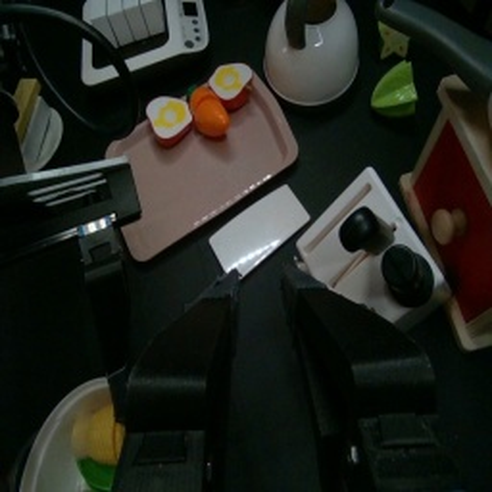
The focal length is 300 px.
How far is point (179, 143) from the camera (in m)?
0.390
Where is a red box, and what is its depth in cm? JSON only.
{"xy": [452, 212], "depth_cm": 26.3}
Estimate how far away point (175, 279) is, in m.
0.326
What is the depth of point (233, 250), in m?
0.328
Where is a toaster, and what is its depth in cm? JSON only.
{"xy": [145, 24], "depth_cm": 44.1}
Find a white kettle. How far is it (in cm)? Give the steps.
Position in the image: (319, 49)
Edge pixels: (266, 53), (358, 53)
Size in the image = 358 − 266 = 92 px
True size ≈ 11.5 cm
Distance = focal length × true size / size in the image = 300 × 11.5 / 92 = 37.5 cm
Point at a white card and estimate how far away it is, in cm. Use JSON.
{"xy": [262, 231], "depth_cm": 33.4}
